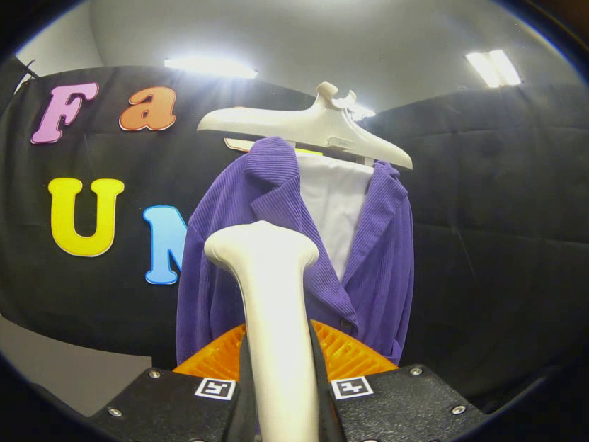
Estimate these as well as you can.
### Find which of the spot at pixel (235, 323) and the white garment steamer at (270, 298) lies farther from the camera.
spot at pixel (235, 323)

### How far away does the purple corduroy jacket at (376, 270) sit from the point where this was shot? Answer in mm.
321

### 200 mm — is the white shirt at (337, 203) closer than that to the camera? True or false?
False.

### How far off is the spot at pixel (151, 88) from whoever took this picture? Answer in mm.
654

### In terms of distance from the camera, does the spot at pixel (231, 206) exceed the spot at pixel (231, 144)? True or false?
False.

